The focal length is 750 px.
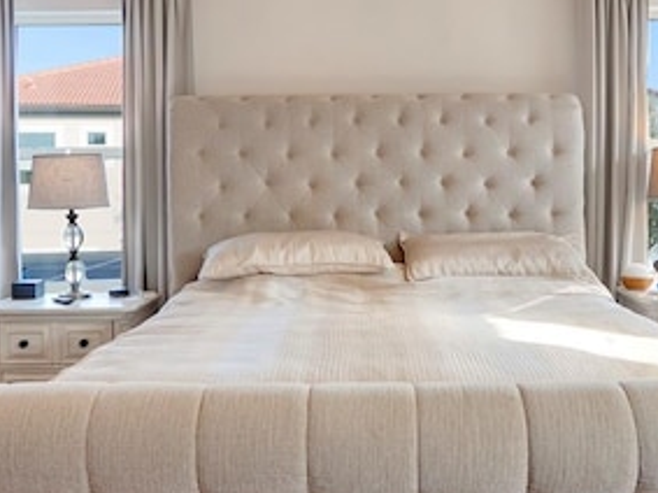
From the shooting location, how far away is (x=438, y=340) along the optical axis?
2191 mm

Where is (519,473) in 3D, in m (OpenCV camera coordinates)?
(0.34, 0.39, 1.36)

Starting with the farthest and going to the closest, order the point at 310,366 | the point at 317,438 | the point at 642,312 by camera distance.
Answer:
the point at 642,312
the point at 310,366
the point at 317,438

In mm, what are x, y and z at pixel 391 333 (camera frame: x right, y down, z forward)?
(195, 256, 2312)

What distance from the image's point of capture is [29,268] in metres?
4.15

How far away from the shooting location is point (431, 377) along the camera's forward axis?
71.5 inches

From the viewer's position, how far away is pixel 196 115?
368 centimetres

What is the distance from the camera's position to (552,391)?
4.58 feet

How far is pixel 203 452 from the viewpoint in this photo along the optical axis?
4.54 ft

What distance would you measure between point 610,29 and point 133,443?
316 centimetres

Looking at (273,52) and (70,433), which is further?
(273,52)

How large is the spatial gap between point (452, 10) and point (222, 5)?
118 cm

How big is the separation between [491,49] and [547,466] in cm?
281

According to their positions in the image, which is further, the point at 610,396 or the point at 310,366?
the point at 310,366

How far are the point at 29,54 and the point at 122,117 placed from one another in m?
0.64

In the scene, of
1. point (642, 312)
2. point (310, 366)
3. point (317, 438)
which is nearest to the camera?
point (317, 438)

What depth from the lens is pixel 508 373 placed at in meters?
1.83

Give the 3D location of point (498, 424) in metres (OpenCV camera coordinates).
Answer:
(0.30, 0.31, 1.36)

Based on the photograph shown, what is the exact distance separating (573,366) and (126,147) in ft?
8.75

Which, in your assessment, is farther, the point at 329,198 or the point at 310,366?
the point at 329,198

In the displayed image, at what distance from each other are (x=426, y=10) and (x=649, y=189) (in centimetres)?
142

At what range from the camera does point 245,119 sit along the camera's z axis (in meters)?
3.67

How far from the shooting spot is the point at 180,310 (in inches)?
111
